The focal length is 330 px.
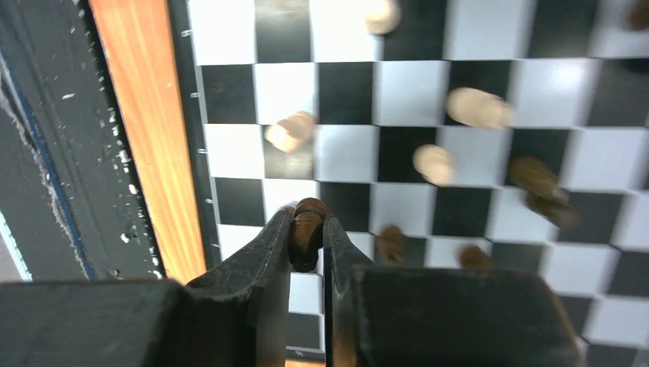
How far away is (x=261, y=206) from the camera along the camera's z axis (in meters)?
0.197

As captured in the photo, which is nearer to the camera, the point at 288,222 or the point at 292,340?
the point at 288,222

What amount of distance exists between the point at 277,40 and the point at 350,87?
44 millimetres

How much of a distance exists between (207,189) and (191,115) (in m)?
0.044

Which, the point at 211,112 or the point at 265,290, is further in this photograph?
the point at 211,112

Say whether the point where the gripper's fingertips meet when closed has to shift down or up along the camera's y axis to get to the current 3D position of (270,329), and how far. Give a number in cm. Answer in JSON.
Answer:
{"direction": "down", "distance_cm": 1.7}

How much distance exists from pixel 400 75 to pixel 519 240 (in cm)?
11.2

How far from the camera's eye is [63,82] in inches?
8.27

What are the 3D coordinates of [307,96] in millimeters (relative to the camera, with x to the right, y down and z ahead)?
(-7, -44, 172)

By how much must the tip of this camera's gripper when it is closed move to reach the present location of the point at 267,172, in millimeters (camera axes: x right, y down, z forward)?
(-25, -23, 40)

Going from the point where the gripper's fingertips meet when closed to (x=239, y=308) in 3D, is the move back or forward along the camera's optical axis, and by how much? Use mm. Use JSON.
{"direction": "back", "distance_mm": 98}

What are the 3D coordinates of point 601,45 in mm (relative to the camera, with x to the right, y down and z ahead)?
(124, -60, 145)

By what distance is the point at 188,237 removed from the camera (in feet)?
0.769

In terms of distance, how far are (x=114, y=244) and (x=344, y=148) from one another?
19.5 centimetres

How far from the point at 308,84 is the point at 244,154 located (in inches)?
2.13

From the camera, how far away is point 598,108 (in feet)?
0.501

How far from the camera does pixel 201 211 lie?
206 millimetres

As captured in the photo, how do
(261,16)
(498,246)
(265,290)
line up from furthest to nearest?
(498,246) > (261,16) > (265,290)

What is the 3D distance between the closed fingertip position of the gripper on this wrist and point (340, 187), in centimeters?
4.3

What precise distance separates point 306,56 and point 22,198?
240mm

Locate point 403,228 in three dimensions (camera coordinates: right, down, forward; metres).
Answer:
(0.047, 0.027, 0.188)

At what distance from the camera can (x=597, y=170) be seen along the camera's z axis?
0.162m

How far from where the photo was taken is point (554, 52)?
0.148 meters

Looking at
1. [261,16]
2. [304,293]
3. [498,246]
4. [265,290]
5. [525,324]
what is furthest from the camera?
[304,293]

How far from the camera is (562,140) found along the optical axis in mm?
160

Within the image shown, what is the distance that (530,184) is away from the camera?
15.7cm

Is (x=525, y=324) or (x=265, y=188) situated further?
(x=265, y=188)
